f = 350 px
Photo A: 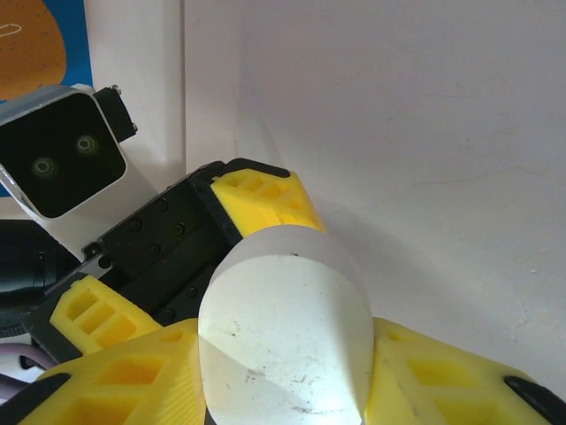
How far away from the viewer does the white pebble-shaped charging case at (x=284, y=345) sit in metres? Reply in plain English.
In camera coordinates, the white pebble-shaped charging case at (x=284, y=345) has a depth of 0.074m.

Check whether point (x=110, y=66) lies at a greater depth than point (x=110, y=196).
yes

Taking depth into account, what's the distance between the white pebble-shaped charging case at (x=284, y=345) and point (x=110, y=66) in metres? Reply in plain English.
As the crow flies, the white pebble-shaped charging case at (x=284, y=345) to point (x=110, y=66) is 0.586m.

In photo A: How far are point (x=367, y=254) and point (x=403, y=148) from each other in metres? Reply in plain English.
The Euclidean distance from point (x=367, y=254) to point (x=403, y=148) measures 0.079m.

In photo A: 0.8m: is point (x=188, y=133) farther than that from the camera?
no

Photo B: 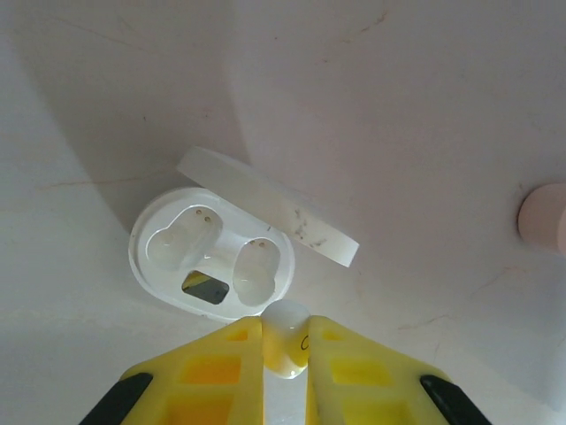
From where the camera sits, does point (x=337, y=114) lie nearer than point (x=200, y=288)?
no

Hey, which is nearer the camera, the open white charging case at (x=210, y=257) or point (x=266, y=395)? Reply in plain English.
Between the open white charging case at (x=210, y=257) and point (x=266, y=395), the lens is nearest to the open white charging case at (x=210, y=257).

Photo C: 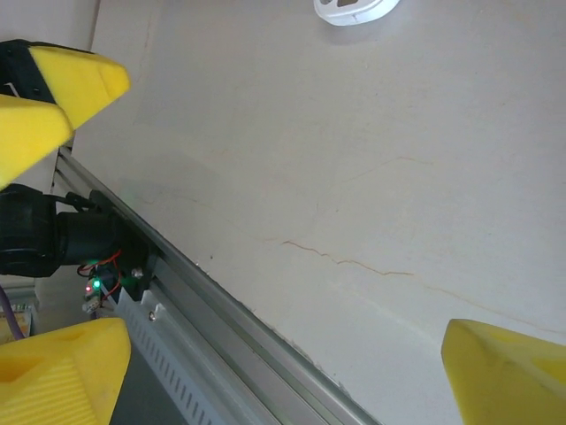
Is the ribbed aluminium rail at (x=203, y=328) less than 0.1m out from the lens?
no

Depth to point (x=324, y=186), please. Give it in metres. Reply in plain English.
The picture puts point (x=324, y=186) at a depth of 0.233m.

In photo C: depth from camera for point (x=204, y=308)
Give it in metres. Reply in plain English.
Measured from the camera, point (x=204, y=308) is 0.313m away.

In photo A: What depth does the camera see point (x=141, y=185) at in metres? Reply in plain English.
The picture puts point (x=141, y=185) at a depth of 0.179m.

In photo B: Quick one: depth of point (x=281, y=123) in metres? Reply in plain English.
The camera sees point (x=281, y=123) at a depth of 0.134m.

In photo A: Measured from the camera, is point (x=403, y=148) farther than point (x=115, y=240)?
yes

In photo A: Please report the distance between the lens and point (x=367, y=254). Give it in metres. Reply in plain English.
Point (x=367, y=254) appears at a camera distance of 0.246m.

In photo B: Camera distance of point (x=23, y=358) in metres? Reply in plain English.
The camera is separated from point (x=23, y=358) by 0.116m.

